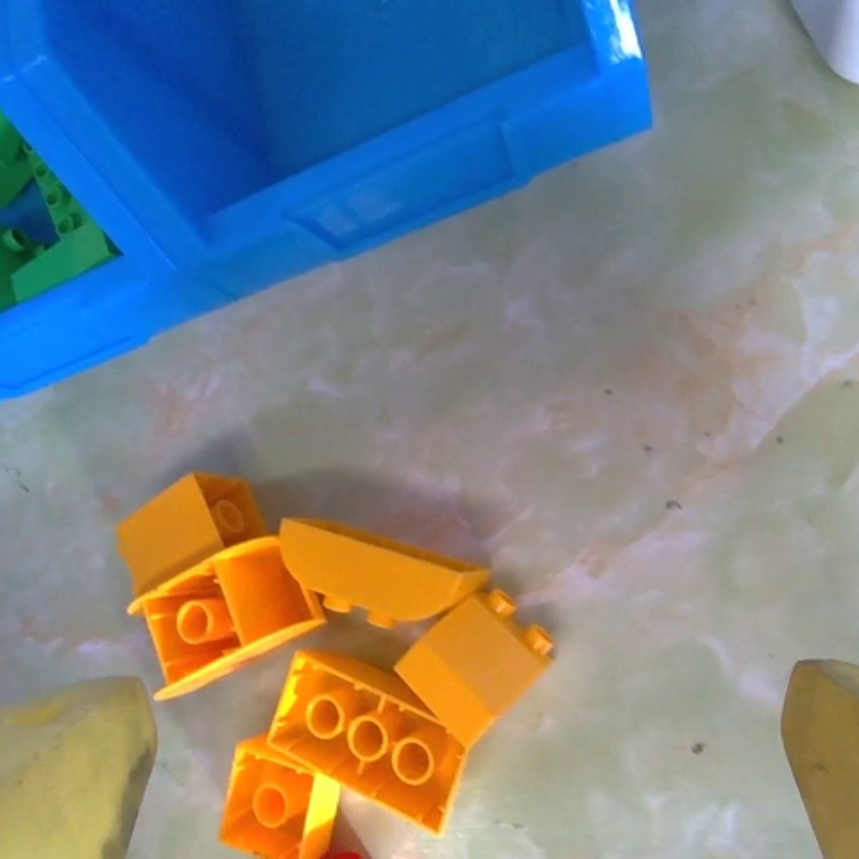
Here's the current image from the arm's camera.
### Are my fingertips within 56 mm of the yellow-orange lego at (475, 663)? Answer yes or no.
no

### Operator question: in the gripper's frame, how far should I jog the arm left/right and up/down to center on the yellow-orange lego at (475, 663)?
right by 4 mm, down by 75 mm

